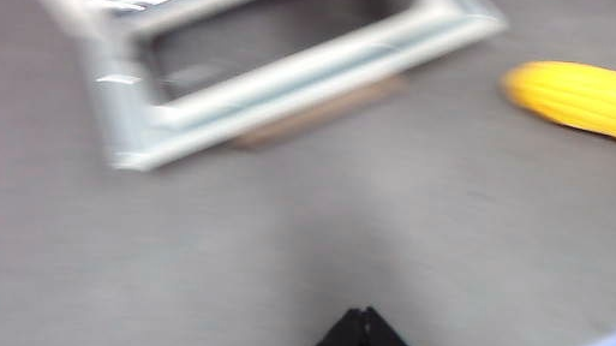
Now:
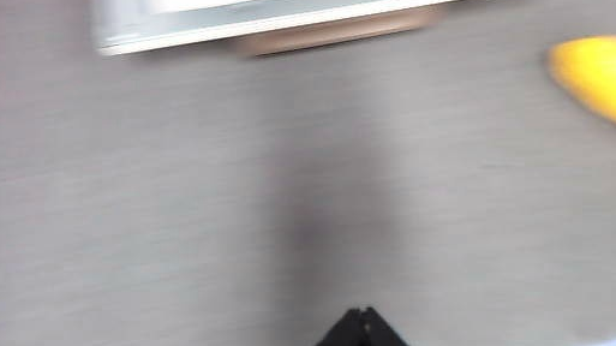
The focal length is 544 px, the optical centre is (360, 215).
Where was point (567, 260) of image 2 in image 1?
[563, 264]
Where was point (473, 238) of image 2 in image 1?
[472, 262]
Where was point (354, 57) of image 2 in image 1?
[336, 131]
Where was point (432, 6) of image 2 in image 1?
[394, 76]
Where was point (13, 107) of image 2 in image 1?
[53, 234]
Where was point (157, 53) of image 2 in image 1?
[168, 164]
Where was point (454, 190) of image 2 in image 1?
[445, 223]
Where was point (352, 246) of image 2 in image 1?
[363, 292]
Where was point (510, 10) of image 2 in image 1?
[463, 63]
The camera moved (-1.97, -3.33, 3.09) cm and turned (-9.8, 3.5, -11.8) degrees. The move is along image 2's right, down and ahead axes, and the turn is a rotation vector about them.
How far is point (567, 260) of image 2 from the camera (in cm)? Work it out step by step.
Match in image 1: (563, 264)
Lens distortion: small
Without the rotation = (563, 264) rotated by (9.8, -3.5, 11.8) degrees = (520, 207)
Disparity in y = 207 − 260 = -53 px
Pixels from centre = 207 − 215 = -8 px
Depth = (focal length × move down − pixels from centre × move ahead) ÷ disparity = (544 × (-3.33) − (-8) × 3.09) ÷ (-53) = (-1811.52 − (-24.72)) ÷ (-53) = -1786.8 ÷ (-53) = 33.7 cm
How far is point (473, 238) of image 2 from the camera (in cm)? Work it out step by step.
Match in image 1: (472, 262)
Lens distortion: small
Without the rotation = (472, 262) rotated by (9.8, -3.5, 11.8) degrees = (435, 188)
Disparity in y = 188 − 238 = -50 px
Pixels from centre = 188 − 215 = -27 px
Depth = (focal length × move down − pixels from centre × move ahead) ÷ disparity = (544 × (-3.33) − (-27) × 3.09) ÷ (-50) = (-1811.52 − (-83.43)) ÷ (-50) = -1728.09 ÷ (-50) = 34.6 cm
